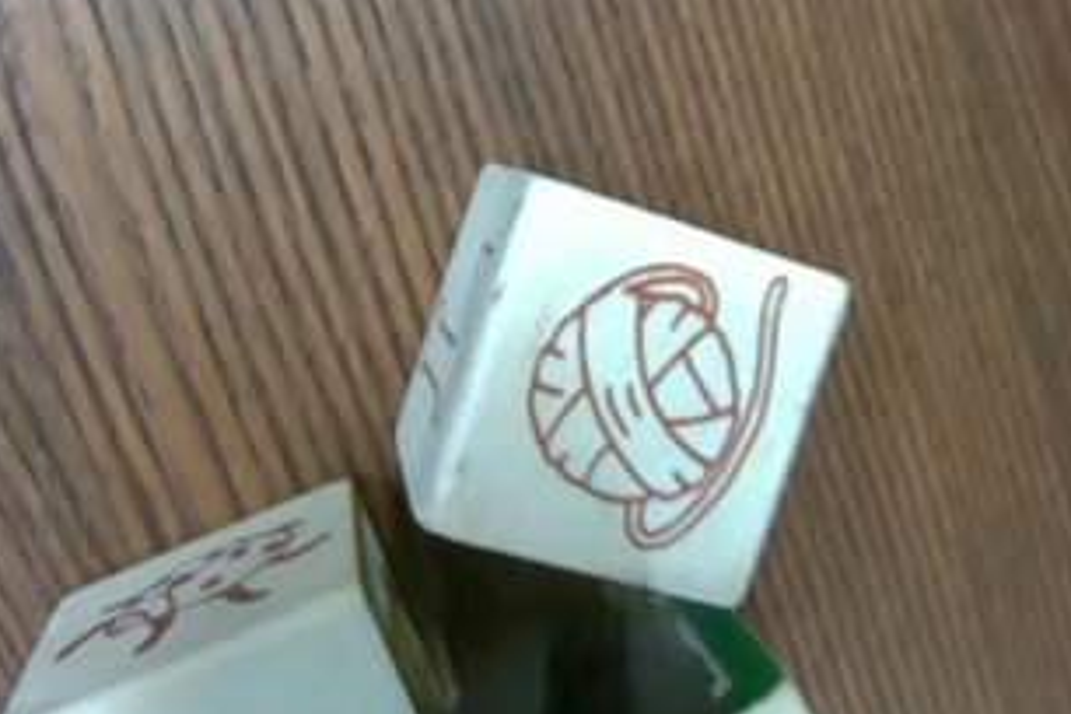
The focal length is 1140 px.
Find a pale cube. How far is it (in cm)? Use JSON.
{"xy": [628, 348], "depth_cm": 9.4}
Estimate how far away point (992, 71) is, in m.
0.128
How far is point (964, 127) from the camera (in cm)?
12.8
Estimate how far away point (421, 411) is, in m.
0.106
